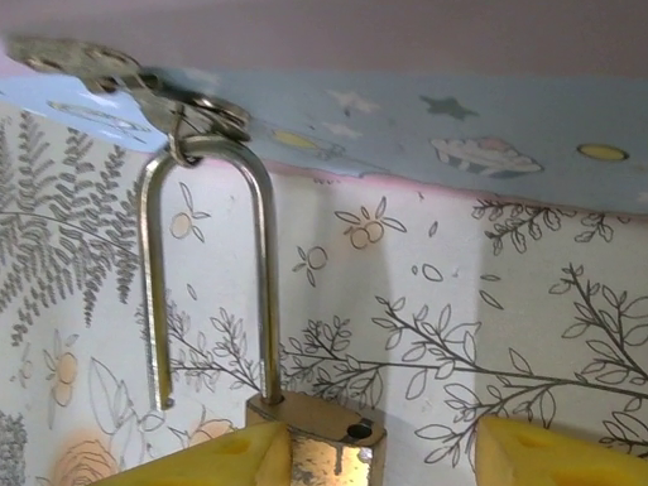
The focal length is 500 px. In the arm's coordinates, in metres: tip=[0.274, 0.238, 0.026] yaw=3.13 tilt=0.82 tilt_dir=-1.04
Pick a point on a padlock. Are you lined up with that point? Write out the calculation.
Padlock: pixel (329, 479)
Spot straight below the gripper: (384, 444)
Error right in the picture ≈ -0.011 m
Error up in the picture ≈ -0.006 m
Picture right, in the arm's axes = (cos(yaw), sin(yaw)) = (cos(3.13), sin(3.13)) = (-1.000, 0.012)
Picture up, in the arm's axes = (-sin(yaw), cos(yaw)) = (-0.012, -1.000)
Move = error right * picture right + error up * picture up = -0.011 * (-1.000, 0.012) + (-0.006) * (-0.012, -1.000) = (0.011, 0.006) m
Target = tip + move = (0.274, 0.238) + (0.011, 0.006) = (0.285, 0.244) m
Distance to move = sqrt(0.011^2 + 0.006^2) = 0.013 m
Lined up (within 0.02 m)? 0.013 < 0.02, so yes
